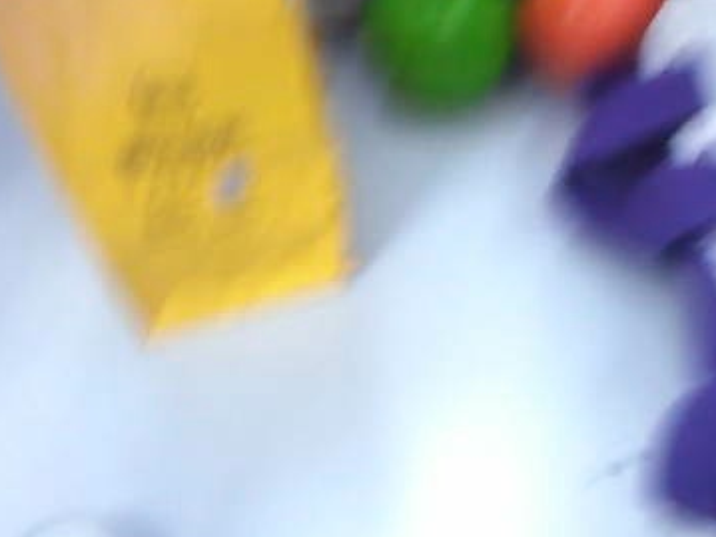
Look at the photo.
[request] Would the spot at pixel 62,118 be more than 650 millimeters from the camera in this shot? True or false?
[reply] false
[request] Find which of the spot at pixel 411,506 and the spot at pixel 387,4 lies farther from the camera.
[reply] the spot at pixel 387,4
[request] What's the depth of the spot at pixel 216,134 in this frame? Use millimetres. No need to be exact.
[reply] 325 millimeters
[request] distance camera the spot at pixel 513,464
Use millimetres. No need to be exact.
[reply] 325 millimeters
[request] depth of the spot at pixel 110,430
Use millimetres. No need to be exact.
[reply] 364 millimeters
[request] How much distance separates the camera from the spot at pixel 689,100? Use millimetres. No need to be exact.
[reply] 356 millimeters
[request] Kindly provide the distance between the spot at pixel 411,506 and the spot at pixel 62,118. Use millimetres. No need to be exact.
[reply] 178 millimeters
